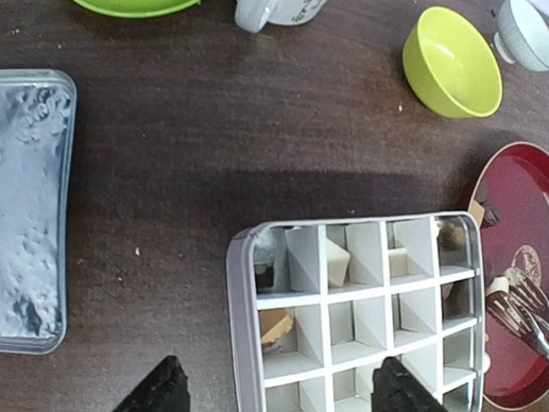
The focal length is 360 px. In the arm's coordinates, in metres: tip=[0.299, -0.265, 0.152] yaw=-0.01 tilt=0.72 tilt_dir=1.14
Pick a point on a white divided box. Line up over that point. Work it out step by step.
White divided box: pixel (408, 302)
Spot straight below the gripper: (206, 315)
Offset right in the picture ~ 0.140 m
Offset up in the picture ~ 0.006 m
Picture right, in the arm's axes = (cos(yaw), sin(yaw)) = (cos(-0.01), sin(-0.01)) = (1.000, -0.010)
Picture up, in the arm's axes = (-sin(yaw), cos(yaw)) = (0.010, 1.000)
Move = offset right * picture right + offset up * picture up = 0.140 * (1.000, -0.010) + 0.006 * (0.010, 1.000) = (0.140, 0.005) m
Goal = tip + move = (0.299, -0.265) + (0.140, 0.005) = (0.439, -0.260) m
Distance to move = sqrt(0.140**2 + 0.005**2) = 0.140 m
Lined up to begin with (within 0.02 m)? 0.140 >= 0.02, so no
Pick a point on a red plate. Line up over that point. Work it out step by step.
Red plate: pixel (537, 236)
Spot straight below the gripper: (206, 315)
Offset right in the picture ~ 0.380 m
Offset up in the picture ~ 0.058 m
Picture right, in the arm's axes = (cos(yaw), sin(yaw)) = (cos(-0.01), sin(-0.01)) = (1.000, -0.010)
Picture up, in the arm's axes = (-sin(yaw), cos(yaw)) = (0.010, 1.000)
Move = offset right * picture right + offset up * picture up = 0.380 * (1.000, -0.010) + 0.058 * (0.010, 1.000) = (0.381, 0.054) m
Goal = tip + move = (0.299, -0.265) + (0.381, 0.054) = (0.680, -0.211) m
Distance to move = sqrt(0.381**2 + 0.054**2) = 0.385 m
Lined up to begin with (within 0.02 m)? 0.385 >= 0.02, so no
